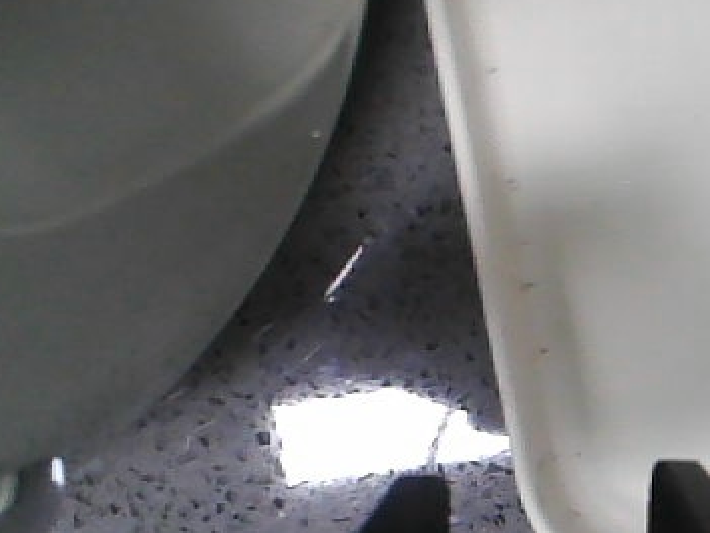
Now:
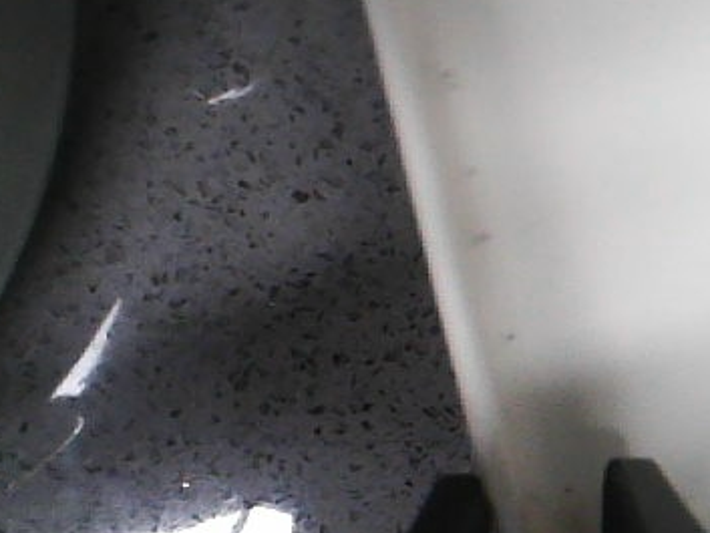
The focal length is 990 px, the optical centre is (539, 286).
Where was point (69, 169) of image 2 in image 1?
[349, 93]
